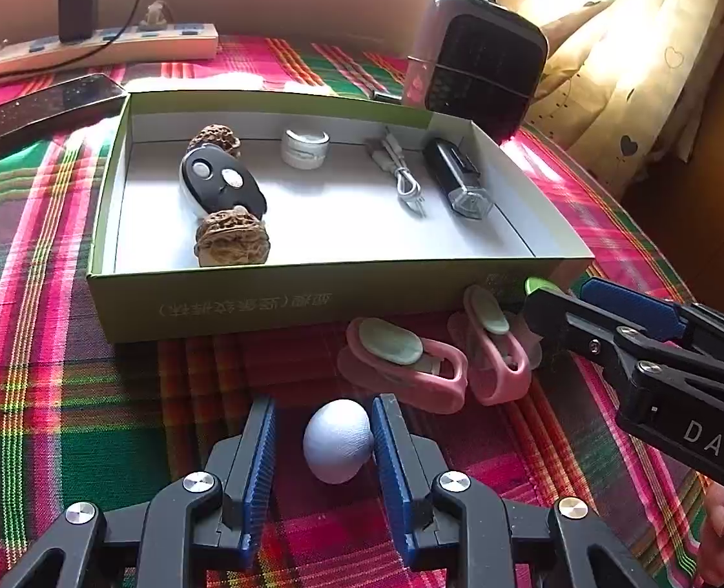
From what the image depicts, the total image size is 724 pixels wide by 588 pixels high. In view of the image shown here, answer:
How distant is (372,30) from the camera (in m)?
0.510

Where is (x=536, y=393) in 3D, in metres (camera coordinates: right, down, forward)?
(0.081, 0.045, 0.167)

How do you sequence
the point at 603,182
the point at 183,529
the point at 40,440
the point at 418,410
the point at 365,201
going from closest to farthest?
the point at 183,529, the point at 40,440, the point at 418,410, the point at 365,201, the point at 603,182

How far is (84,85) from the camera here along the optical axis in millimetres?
218

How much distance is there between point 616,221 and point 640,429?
36.1 cm

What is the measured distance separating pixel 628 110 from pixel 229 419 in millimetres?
970

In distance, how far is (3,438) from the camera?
83mm

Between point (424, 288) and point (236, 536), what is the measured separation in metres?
0.114

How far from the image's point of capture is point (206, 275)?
0.109 meters

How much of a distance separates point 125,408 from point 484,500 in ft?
0.354

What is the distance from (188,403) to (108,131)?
0.634ft

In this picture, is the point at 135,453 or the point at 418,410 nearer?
the point at 135,453

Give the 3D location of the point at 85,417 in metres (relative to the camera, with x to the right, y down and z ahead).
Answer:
(-0.088, 0.040, 0.101)

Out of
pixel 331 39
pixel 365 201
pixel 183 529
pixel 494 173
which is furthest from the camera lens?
pixel 331 39

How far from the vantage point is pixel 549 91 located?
572 millimetres

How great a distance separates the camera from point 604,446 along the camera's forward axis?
15.8 cm

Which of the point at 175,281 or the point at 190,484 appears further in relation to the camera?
the point at 175,281

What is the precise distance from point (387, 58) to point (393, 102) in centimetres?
22.4

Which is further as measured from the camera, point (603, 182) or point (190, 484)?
point (603, 182)

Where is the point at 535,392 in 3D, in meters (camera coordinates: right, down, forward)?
(0.081, 0.044, 0.167)

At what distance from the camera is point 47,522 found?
7.5cm

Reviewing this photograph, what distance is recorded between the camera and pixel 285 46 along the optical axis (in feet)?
1.357

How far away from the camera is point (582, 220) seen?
0.319 meters
